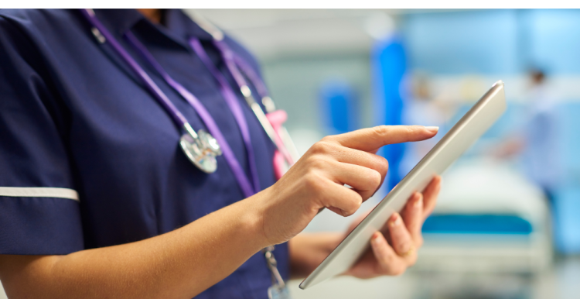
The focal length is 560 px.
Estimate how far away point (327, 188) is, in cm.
40.0
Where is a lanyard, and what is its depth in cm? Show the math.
Position in the image: (208, 123)
Edge pixels: (129, 32), (259, 190)
Apparent size = sqrt((259 - 129)**2 + (190 - 32)**2) = 205 px
True size ~ 20.0 cm
Distance = focal length * true size / apparent size = 560 * 20.0 / 205 = 54.6 cm
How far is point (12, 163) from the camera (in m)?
0.434
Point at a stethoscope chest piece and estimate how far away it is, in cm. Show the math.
Position in the image: (201, 150)
Edge pixels: (185, 132), (216, 168)
Apparent size = sqrt((216 - 185)**2 + (168 - 132)**2) = 48 px
True size ~ 4.2 cm
Distance = focal length * true size / apparent size = 560 * 4.2 / 48 = 49.0 cm
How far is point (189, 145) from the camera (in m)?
0.505
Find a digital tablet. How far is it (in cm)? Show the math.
Position in the image: (413, 183)
Edge pixels: (306, 288), (503, 82)
Apparent size = sqrt((503 - 306)**2 + (288 - 82)**2) = 285 px
True size ~ 22.0 cm
Distance = focal length * true size / apparent size = 560 * 22.0 / 285 = 43.2 cm
